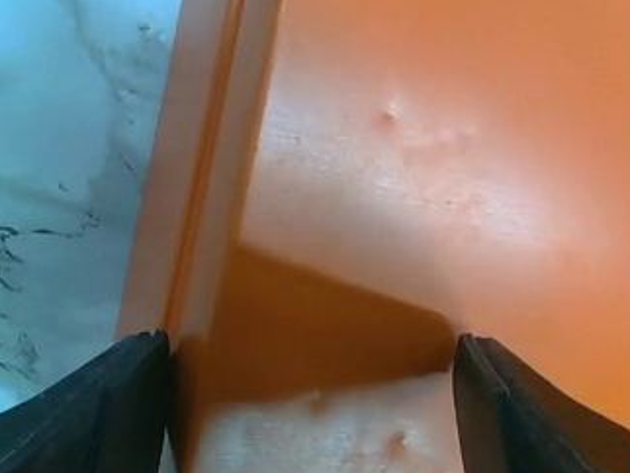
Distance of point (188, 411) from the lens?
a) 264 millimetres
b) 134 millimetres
b)
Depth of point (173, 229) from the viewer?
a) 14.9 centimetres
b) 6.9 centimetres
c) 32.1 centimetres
a)
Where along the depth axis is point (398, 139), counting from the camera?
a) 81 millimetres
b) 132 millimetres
b)
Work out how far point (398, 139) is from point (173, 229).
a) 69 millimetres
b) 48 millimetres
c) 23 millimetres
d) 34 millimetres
b)
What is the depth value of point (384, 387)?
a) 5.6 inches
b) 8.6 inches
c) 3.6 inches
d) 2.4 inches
a)
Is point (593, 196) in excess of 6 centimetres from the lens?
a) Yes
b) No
a)
